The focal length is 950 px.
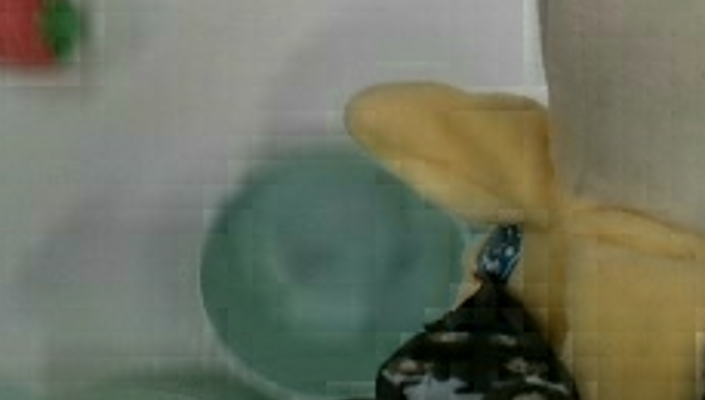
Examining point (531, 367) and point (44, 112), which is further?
point (44, 112)

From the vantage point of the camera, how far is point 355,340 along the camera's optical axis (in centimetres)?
46.0

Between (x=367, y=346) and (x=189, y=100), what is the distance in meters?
0.15

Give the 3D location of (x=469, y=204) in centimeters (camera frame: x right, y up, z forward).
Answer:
(2.2, -0.1, 17.9)

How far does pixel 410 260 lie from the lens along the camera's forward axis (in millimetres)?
460

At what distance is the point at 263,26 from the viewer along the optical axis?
490 mm

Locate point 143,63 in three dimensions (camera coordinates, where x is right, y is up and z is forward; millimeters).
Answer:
(-107, 71, 491)

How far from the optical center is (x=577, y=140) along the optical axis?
16.1cm

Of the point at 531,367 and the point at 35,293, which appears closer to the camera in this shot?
the point at 531,367

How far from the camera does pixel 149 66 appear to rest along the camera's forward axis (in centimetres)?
49.0

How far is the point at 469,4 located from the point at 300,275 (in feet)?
0.53

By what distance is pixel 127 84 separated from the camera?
0.49 metres

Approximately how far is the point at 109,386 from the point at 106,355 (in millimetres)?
15

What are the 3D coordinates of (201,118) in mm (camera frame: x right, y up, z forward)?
(-77, 42, 485)

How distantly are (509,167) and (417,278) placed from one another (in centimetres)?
28.7

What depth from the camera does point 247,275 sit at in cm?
47.0

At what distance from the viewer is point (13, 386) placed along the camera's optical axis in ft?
1.58

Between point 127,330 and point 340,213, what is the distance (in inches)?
4.72

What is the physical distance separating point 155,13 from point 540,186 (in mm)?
362

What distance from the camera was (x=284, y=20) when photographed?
489 millimetres

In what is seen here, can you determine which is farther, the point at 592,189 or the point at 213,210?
the point at 213,210
